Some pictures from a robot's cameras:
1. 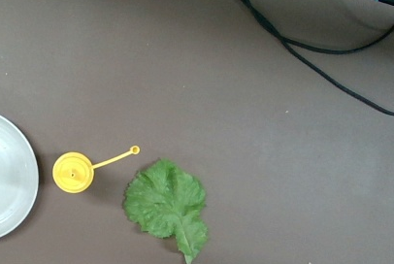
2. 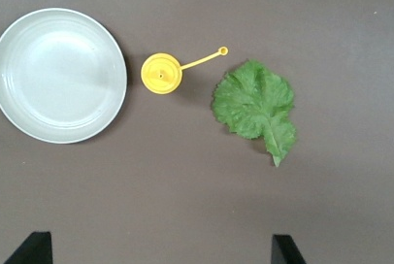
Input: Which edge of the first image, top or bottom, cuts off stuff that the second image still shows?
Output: Bottom
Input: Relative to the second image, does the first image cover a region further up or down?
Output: Up
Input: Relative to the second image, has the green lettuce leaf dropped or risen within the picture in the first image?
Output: Dropped
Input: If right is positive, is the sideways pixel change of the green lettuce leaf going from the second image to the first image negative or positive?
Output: Negative
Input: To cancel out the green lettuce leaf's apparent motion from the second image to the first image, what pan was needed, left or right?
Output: Left
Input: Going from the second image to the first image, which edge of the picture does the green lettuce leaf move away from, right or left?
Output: Right
